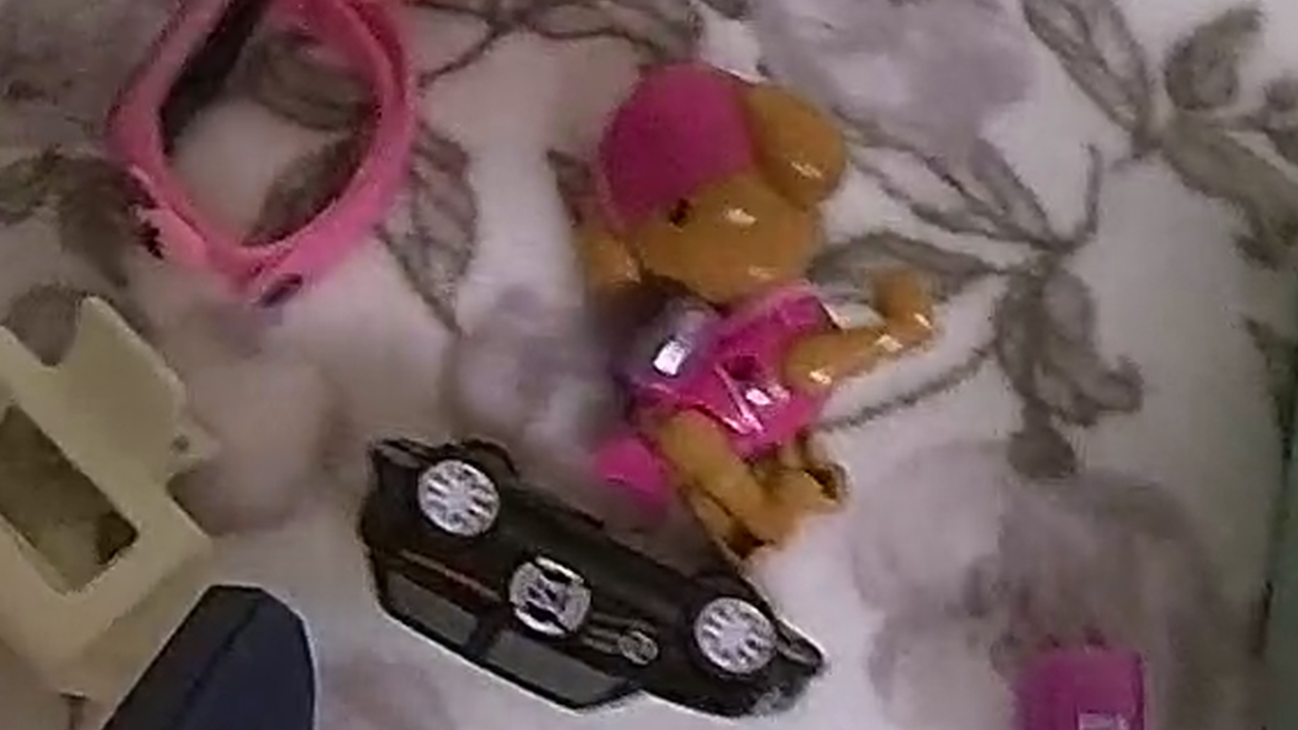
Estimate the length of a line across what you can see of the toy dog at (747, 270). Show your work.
Real size ≈ 6.9 cm
Opposite edges: (625, 492), (831, 118)
Apparent size = sqrt((831 - 625)^2 + (492 - 118)^2) = 427 px
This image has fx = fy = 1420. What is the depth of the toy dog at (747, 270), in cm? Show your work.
Distance from the camera = focal length * real size / apparent size = 1420 * 6.9 / 427 = 22.9 cm
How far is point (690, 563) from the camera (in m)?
0.225
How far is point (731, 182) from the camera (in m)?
0.223
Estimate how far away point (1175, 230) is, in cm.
28.0
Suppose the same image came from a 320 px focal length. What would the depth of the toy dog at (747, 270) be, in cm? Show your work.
Distance from the camera = focal length * real size / apparent size = 320 * 6.9 / 427 = 5.2 cm
